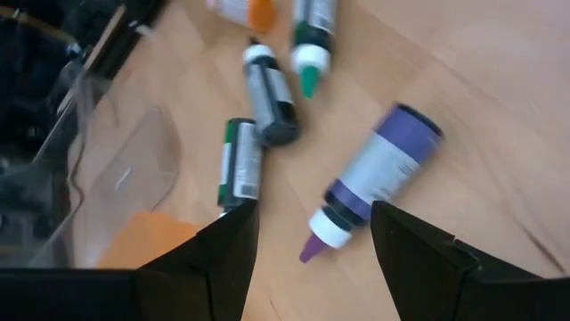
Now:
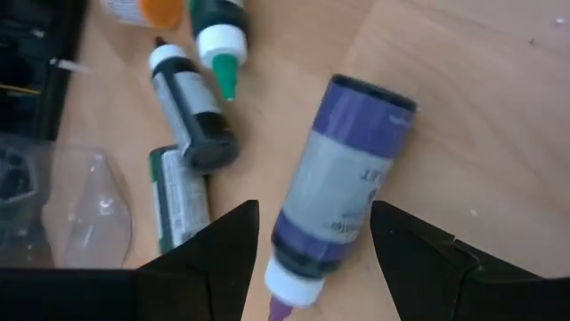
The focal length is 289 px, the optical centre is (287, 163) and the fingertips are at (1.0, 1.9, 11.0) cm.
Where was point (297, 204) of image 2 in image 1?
[352, 176]
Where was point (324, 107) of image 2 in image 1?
[388, 119]
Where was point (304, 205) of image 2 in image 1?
[357, 177]
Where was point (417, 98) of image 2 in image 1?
[445, 131]
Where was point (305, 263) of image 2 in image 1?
[344, 216]
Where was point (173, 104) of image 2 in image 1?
[264, 90]
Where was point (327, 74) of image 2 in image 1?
[386, 100]
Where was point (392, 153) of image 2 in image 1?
[421, 160]
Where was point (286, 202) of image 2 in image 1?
[342, 174]
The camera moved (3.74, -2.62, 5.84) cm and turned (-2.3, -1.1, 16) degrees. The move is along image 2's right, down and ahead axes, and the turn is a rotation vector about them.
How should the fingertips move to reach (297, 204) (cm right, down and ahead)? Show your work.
In image 1: (352, 176)
Lens distortion: small
With the camera's turn undone = (352, 176) rotated by (2.3, 1.1, -16) degrees = (357, 145)
Parallax in x = 357 − 297 = 60 px
Pixels from centre = 357 − 287 = 70 px
Depth = (focal length × move right − pixels from centre × move ahead) ÷ parallax = (289 × 3.74 − 70 × 5.84) ÷ 60 = (1080.86 − 408.8) ÷ 60 = 672.06 ÷ 60 = 11.2 cm
Right of the camera = (x − centre x) × depth ÷ focal length = (297 − 287) × 11.2 ÷ 289 = 0.4 cm
Down from the camera = (y − centre y) × depth ÷ focal length = (204 − 163) × 11.2 ÷ 289 = 1.6 cm
From the fingertips = (right, down, depth) − fingertips = (0.4, 1.6, 11.2) − (1.0, 1.9, 11.0) = (-0.6, -0.3, 0.2) cm
Between the fingers? yes
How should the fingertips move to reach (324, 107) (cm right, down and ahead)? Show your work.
In image 1: (388, 119)
Lens distortion: small
With the camera's turn undone = (388, 119) rotated by (2.3, 1.1, -16) degrees = (377, 79)
Parallax in x = 377 − 324 = 53 px
Pixels from centre = 377 − 287 = 90 px
Depth = (focal length × move right − pixels from centre × move ahead) ÷ parallax = (289 × 3.74 − 90 × 5.84) ÷ 53 = (1080.86 − 525.6) ÷ 53 = 555.26 ÷ 53 = 10.5 cm
Right of the camera = (x − centre x) × depth ÷ focal length = (324 − 287) × 10.5 ÷ 289 = 1.3 cm
Down from the camera = (y − centre y) × depth ÷ focal length = (107 − 163) × 10.5 ÷ 289 = -2.0 cm
From the fingertips = (right, down, depth) − fingertips = (1.3, -2.0, 10.5) − (1.0, 1.9, 11.0) = (0.3, -3.9, -0.5) cm
Between the fingers? no
